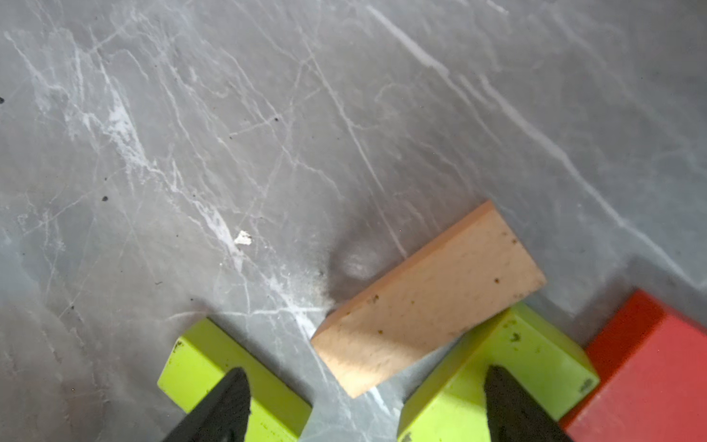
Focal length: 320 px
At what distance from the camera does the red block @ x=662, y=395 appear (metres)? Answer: 0.085 m
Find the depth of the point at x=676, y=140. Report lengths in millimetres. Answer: 82 mm
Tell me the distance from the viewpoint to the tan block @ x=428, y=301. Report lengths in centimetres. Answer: 9.9 cm
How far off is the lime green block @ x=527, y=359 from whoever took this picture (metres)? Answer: 0.093 m
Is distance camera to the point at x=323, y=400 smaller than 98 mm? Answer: no
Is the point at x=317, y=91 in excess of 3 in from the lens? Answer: yes
